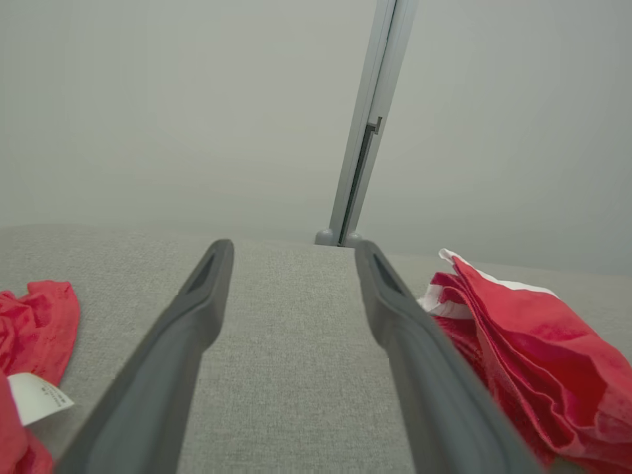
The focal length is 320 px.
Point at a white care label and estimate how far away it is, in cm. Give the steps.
Location: (39, 399)
Edge pixels: (30, 373), (48, 415)
Span in pixels = √((48 − 30)² + (415 − 373)²) = 46 px
Physical span ≈ 2.5 cm
Depth = focal length × physical span ÷ span in pixels = 320 × 2.5 ÷ 46 = 17.4 cm
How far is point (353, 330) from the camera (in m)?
0.291
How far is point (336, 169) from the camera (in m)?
0.697
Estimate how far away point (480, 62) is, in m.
0.603
